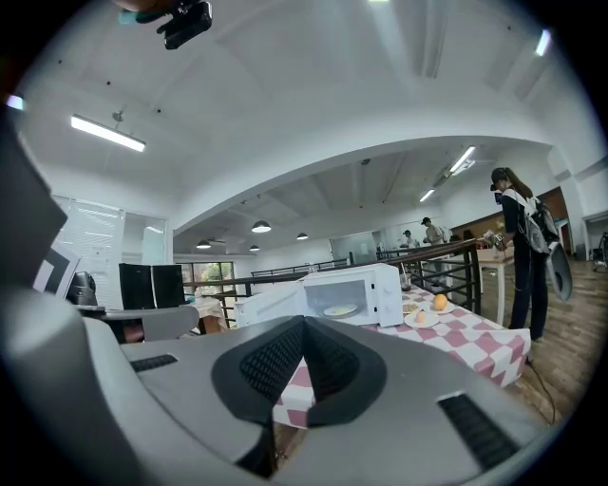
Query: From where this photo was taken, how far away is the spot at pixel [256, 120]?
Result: 172.1 cm
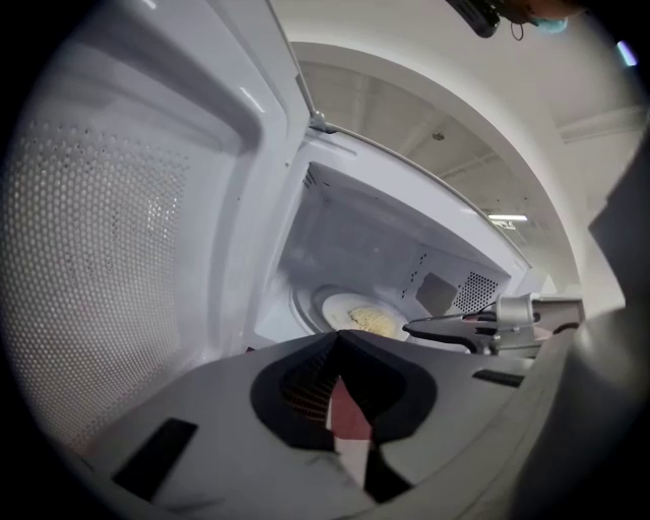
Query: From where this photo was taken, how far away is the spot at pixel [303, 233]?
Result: 32.9 cm
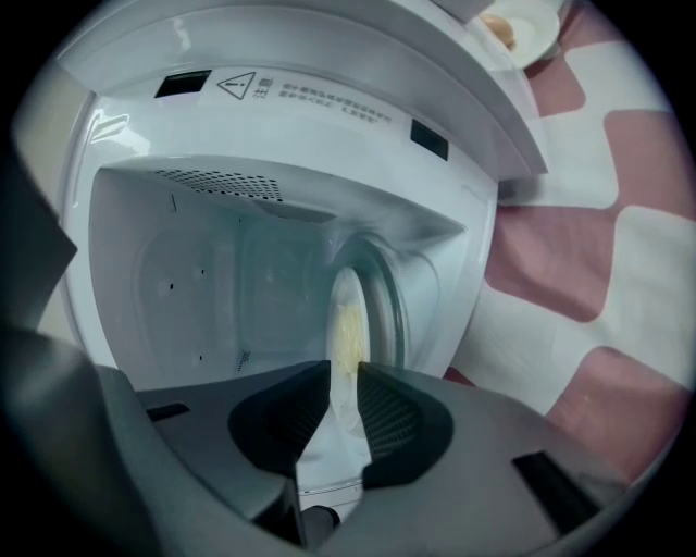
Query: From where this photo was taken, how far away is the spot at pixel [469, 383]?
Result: 9.4 cm
